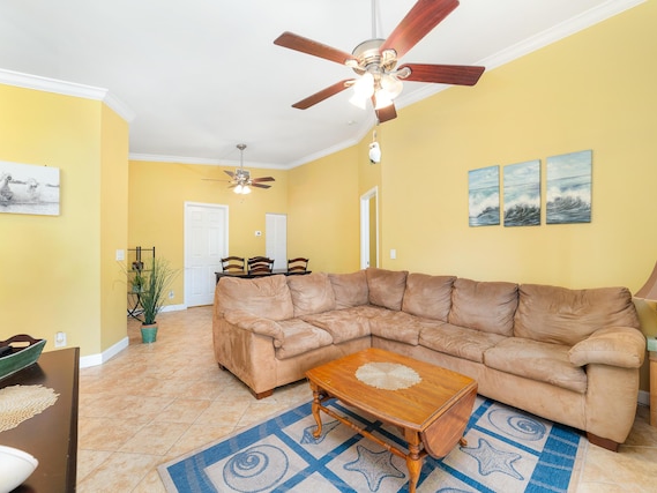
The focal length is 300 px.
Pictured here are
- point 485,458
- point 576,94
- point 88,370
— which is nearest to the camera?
point 485,458

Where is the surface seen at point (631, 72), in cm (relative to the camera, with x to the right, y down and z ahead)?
(235, -135, 232)

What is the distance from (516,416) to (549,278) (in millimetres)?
1269

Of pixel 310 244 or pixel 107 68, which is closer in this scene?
pixel 107 68

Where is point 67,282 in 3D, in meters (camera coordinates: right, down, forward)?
(-2.72, 0.37, 3.15)

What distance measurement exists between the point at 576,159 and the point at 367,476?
2927 millimetres

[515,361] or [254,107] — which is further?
[254,107]

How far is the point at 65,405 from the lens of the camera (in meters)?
0.98

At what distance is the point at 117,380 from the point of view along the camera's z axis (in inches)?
114

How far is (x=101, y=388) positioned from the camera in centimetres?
273

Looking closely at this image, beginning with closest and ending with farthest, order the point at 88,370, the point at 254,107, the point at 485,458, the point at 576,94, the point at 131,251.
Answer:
the point at 485,458, the point at 576,94, the point at 88,370, the point at 254,107, the point at 131,251

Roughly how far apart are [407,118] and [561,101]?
64.8 inches

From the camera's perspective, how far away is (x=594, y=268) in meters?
2.52

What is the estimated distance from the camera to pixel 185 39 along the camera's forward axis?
102 inches

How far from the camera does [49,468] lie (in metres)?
0.70

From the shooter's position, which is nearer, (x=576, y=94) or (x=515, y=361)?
(x=515, y=361)

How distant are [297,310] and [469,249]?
79.2 inches

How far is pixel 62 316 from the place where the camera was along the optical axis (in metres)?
3.14

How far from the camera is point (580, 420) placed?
1934 mm

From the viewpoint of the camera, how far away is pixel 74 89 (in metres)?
3.16

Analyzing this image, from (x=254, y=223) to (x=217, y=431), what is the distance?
500 centimetres

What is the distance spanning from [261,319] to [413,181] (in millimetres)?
2519

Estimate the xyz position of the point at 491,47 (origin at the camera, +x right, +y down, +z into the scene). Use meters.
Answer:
(1.54, -1.87, 2.82)
